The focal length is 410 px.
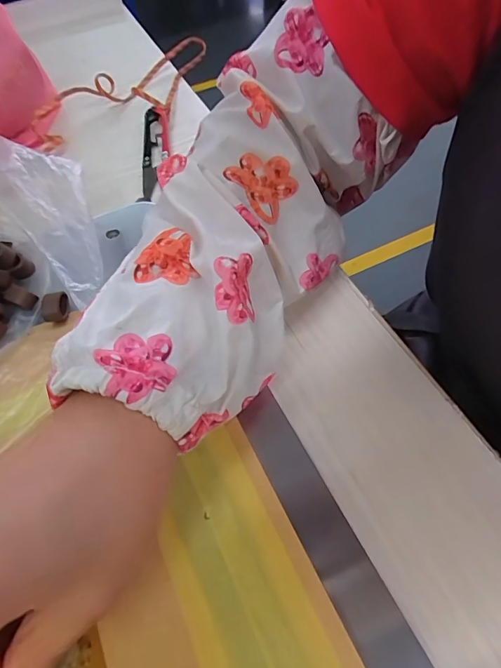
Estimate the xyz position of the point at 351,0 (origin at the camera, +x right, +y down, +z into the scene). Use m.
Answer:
(0.045, -0.146, 0.182)

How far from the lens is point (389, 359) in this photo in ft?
0.721

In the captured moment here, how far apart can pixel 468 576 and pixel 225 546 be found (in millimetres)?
98

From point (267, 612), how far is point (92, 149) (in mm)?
339

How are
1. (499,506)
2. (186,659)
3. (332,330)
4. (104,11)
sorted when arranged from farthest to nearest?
(104,11) > (332,330) > (499,506) > (186,659)

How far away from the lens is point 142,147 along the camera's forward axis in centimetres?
33.6

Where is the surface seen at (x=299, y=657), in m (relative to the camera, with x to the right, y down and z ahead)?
(0.018, 0.118, 0.152)

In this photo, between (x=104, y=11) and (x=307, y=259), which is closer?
(x=307, y=259)

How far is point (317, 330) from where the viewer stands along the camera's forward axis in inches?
9.19

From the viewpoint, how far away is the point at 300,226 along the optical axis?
208 mm

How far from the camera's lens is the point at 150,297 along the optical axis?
0.524 ft

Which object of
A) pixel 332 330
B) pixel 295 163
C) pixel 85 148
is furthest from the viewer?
pixel 85 148

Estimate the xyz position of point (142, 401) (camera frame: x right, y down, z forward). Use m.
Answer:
(-0.037, 0.023, 0.140)

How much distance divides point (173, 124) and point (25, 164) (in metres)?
0.142

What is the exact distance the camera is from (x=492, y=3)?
0.158m

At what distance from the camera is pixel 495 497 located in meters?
0.181

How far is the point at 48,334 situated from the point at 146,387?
0.128m

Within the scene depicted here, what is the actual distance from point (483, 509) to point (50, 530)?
170 mm

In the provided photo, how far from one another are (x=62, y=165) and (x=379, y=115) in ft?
0.639

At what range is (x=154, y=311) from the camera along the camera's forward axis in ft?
0.515

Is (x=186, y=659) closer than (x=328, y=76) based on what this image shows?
Yes

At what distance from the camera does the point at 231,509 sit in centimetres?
18.2

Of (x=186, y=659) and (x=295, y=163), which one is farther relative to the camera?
(x=295, y=163)
